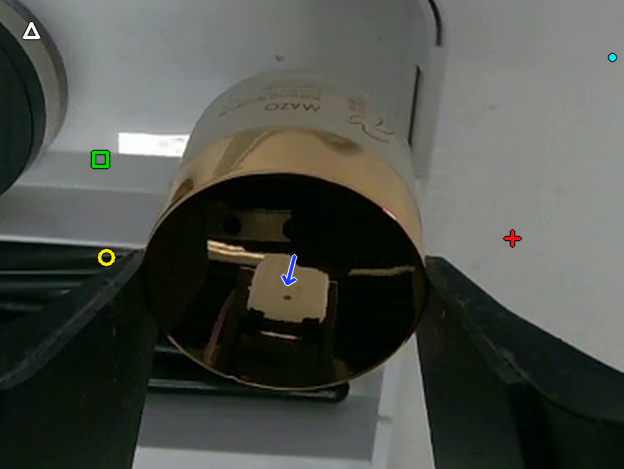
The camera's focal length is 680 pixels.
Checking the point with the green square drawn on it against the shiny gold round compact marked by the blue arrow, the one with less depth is the shiny gold round compact marked by the blue arrow.
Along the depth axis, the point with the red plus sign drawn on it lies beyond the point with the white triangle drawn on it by 4 cm.
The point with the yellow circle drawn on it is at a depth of 22 cm.
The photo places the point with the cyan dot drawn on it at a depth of 20 cm.
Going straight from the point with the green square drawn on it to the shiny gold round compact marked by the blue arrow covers 10 cm.
